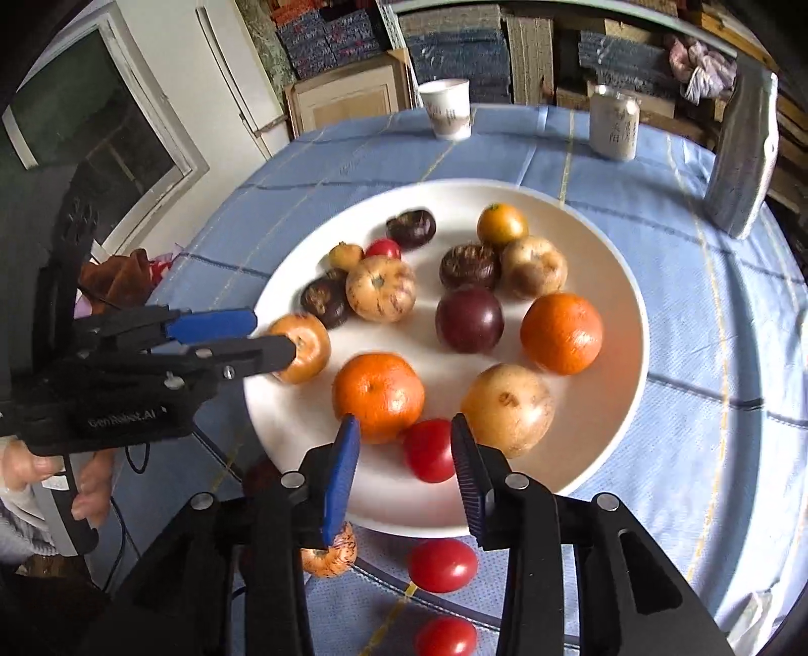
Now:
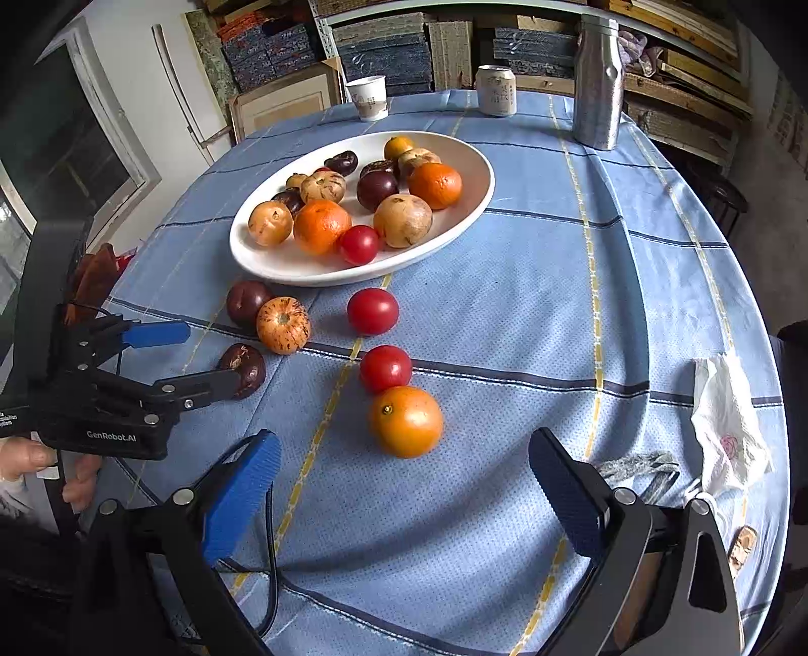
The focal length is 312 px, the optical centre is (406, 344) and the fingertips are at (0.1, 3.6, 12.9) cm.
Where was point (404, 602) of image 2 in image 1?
out of view
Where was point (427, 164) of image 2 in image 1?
[555, 296]
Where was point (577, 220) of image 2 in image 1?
[719, 395]
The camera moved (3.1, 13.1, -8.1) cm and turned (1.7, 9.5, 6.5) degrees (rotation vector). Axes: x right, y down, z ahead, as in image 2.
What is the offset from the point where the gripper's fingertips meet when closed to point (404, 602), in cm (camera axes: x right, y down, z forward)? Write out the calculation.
Match in image 1: out of view, so can't triangulate
Depth ≈ 11.9 cm
Right of the camera ≈ -0.1 cm
Down from the camera ≈ 13.2 cm
From the fingertips = (right, down, depth) − fingertips = (-0.1, 13.2, 11.9) − (0.1, 3.6, 12.9) = (-0.2, 9.6, -1.0) cm
Would closing now pinch that exact spot? no
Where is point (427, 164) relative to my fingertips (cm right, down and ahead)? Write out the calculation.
Match in image 1: (555, 296)
Lens distortion: too large to triangulate
Depth ≈ 23.7 cm
Right of the camera ≈ 1.9 cm
Down from the camera ≈ -15.6 cm
From the fingertips = (right, down, depth) − fingertips = (1.9, -15.6, 23.7) − (0.1, 3.6, 12.9) = (1.8, -19.2, 10.8) cm
Would closing now pinch that exact spot? no
